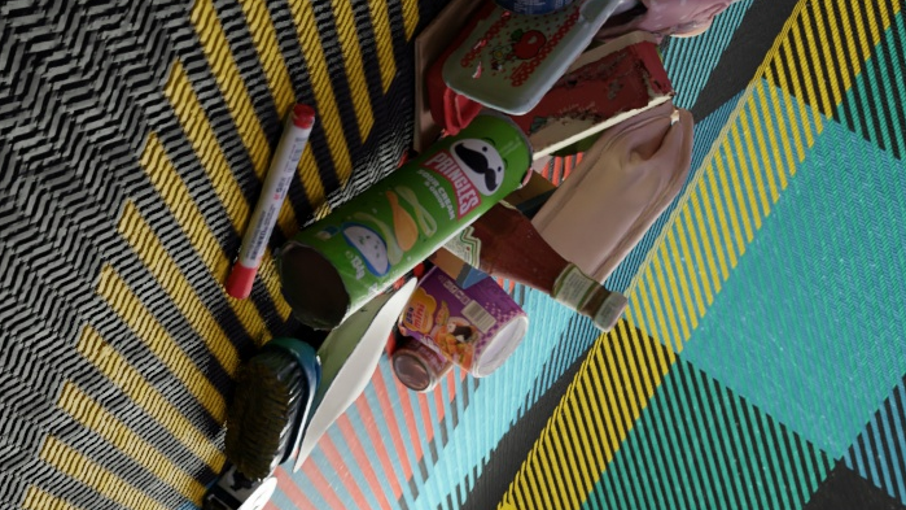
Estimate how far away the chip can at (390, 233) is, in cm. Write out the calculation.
Opposite edges: (286, 303), (518, 127)
True span across the view ≈ 21.9 cm
Apparent span = √((518 − 286)² + (303 − 127)²) = 291 px
Focal length ≈ 1190 px
Distance from the camera = focal length × true span ÷ apparent span = 1190 × 21.9 ÷ 291 = 89.6 cm
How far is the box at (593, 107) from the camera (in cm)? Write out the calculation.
Opposite edges: (521, 129), (661, 60)
True span across the view ≈ 13.2 cm
Apparent span = √((661 − 521)² + (129 − 60)²) = 156 px
Distance from the camera = focal length × true span ÷ apparent span = 1190 × 13.2 ÷ 156 = 100.7 cm
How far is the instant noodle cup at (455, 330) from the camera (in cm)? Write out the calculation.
Opposite edges: (417, 284), (520, 344)
True span across the view ≈ 12.3 cm
Apparent span = √((520 − 417)² + (344 − 284)²) = 119 px
Distance from the camera = focal length × true span ÷ apparent span = 1190 × 12.3 ÷ 119 = 123.0 cm
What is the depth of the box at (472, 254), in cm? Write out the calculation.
Opposite edges: (434, 254), (558, 254)
True span across the view ≈ 12.4 cm
Apparent span = 558 − 434 = 124 px
Distance from the camera = focal length × true span ÷ apparent span = 1190 × 12.4 ÷ 124 = 119.0 cm
